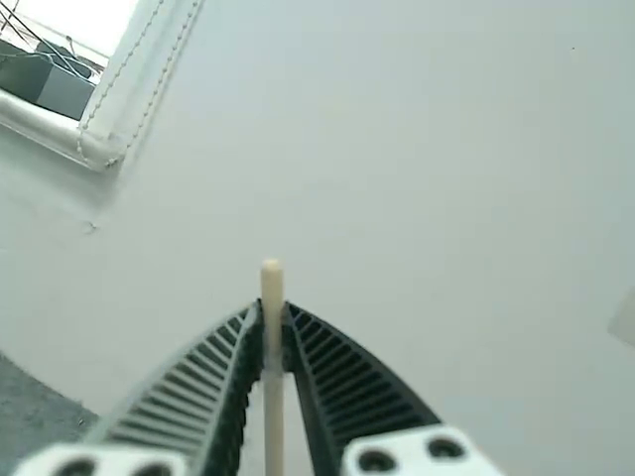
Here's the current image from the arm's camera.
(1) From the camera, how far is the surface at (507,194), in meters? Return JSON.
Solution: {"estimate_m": 0.444}
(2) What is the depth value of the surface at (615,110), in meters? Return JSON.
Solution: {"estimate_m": 0.431}
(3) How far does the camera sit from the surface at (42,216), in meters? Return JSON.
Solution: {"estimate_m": 0.507}
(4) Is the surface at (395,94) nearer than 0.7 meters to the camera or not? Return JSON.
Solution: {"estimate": true}
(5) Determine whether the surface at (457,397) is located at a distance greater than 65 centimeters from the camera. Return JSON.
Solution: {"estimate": false}
